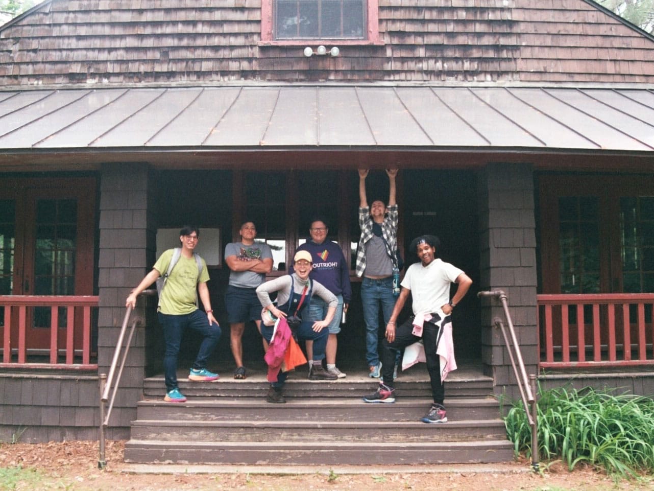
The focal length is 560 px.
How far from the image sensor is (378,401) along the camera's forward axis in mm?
5028

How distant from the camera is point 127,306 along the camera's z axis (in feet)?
16.7

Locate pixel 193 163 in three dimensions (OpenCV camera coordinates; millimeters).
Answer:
(-1364, -838, 5710)

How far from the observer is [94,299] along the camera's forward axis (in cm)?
553

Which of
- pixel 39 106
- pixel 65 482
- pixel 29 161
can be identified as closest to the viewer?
pixel 65 482

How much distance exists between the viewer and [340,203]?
6781 mm

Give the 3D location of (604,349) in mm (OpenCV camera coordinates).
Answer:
(3385, 1266, 6841)

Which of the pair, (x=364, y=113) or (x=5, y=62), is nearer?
(x=364, y=113)

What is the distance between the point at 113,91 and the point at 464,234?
4750 mm

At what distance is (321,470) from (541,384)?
2.36 meters

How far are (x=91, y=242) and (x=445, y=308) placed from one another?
4479 millimetres

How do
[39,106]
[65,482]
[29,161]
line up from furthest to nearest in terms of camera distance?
[39,106]
[29,161]
[65,482]

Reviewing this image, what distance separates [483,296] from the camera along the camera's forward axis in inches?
218

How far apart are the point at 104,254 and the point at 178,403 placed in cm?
166

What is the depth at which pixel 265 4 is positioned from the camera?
7269mm

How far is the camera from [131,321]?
5444mm

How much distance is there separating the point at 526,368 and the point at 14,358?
559 centimetres

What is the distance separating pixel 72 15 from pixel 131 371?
4883mm

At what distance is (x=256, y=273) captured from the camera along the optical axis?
560 centimetres

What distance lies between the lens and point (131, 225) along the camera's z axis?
5.55m

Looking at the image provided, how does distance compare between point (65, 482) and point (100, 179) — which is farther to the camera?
point (100, 179)

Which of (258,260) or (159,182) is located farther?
(159,182)

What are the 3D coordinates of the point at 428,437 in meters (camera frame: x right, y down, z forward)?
(0.88, 1.66, 4.85)
